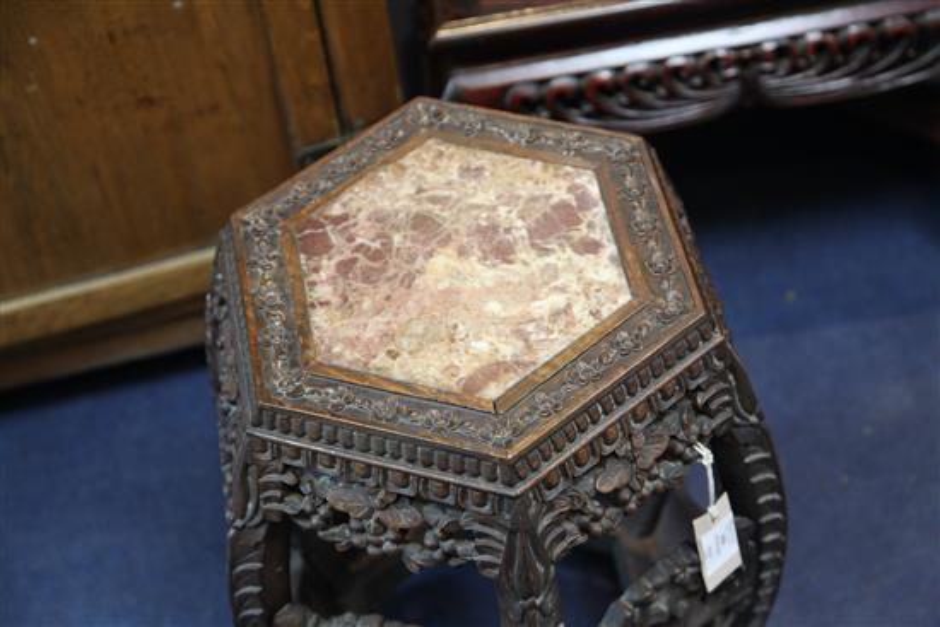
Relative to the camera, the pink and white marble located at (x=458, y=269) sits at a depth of 1.4 metres.
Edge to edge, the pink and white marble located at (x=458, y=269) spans 0.2 metres.
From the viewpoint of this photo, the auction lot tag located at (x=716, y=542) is 1.5 metres away.
